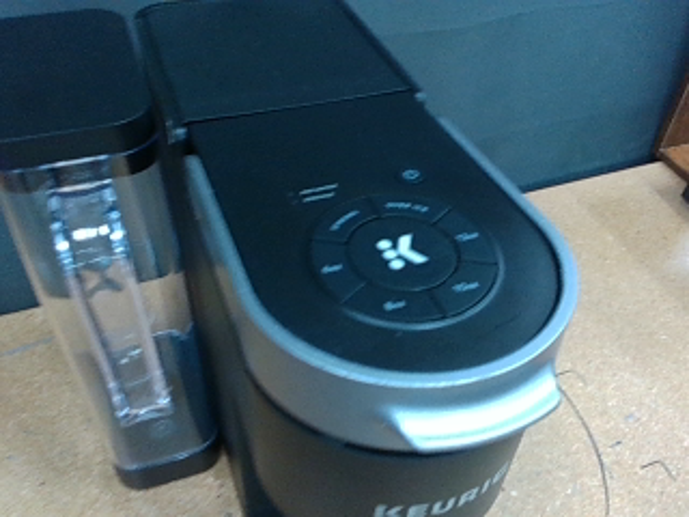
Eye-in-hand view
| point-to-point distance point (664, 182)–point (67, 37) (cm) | 67.9 |
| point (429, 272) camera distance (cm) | 22.5 |
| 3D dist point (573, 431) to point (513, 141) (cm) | 33.9 |
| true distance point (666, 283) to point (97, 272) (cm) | 56.6 |
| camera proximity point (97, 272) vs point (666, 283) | point (97, 272) |
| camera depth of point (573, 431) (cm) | 53.6 |
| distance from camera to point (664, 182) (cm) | 78.3 |
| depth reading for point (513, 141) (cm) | 73.9 |
